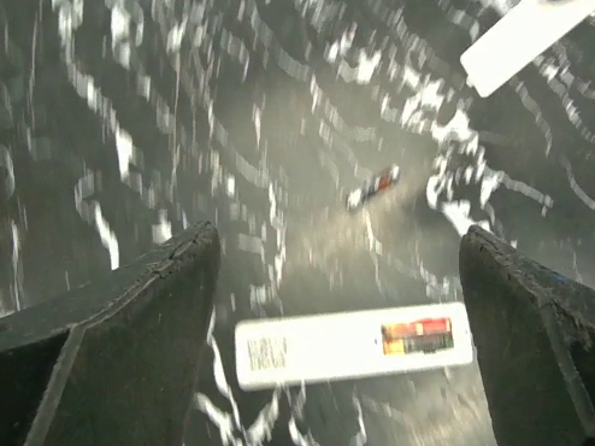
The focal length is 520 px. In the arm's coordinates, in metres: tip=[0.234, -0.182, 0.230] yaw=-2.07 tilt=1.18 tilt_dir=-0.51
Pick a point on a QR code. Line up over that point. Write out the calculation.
QR code: pixel (267, 347)
Where the gripper would land: (332, 293)
Error right in the image ≈ -0.042 m
Error up in the image ≈ -0.036 m
Image right, in the arm's axes = (cos(yaw), sin(yaw)) = (cos(-2.07), sin(-2.07)) = (-0.479, -0.878)
Image up, in the arm's axes = (-sin(yaw), cos(yaw)) = (0.878, -0.479)
Move = error right × image right + error up × image up = -0.042 × (-0.479, -0.878) + (-0.036) × (0.878, -0.479) = (-0.011, 0.054) m
New position = tip + move = (0.234, -0.182) + (-0.011, 0.054) = (0.223, -0.128) m
Length of the move = √((-0.011)² + 0.054²) = 0.055 m
Lined up to begin with (within 0.02 m)? 0.055 ≥ 0.02, so no
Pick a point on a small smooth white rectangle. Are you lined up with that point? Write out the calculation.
Small smooth white rectangle: pixel (541, 19)
Where the gripper would land: (332, 293)
Error right in the image ≈ 0.079 m
Error up in the image ≈ 0.090 m
Image right, in the arm's axes = (cos(yaw), sin(yaw)) = (cos(-2.07), sin(-2.07)) = (-0.479, -0.878)
Image up, in the arm's axes = (-sin(yaw), cos(yaw)) = (0.878, -0.479)
Move = error right × image right + error up × image up = 0.079 × (-0.479, -0.878) + 0.090 × (0.878, -0.479) = (0.041, -0.112) m
New position = tip + move = (0.234, -0.182) + (0.041, -0.112) = (0.275, -0.294) m
Length of the move = √(0.041² + (-0.112)²) = 0.119 m
Lined up (within 0.02 m)? 0.119 ≥ 0.02, so no
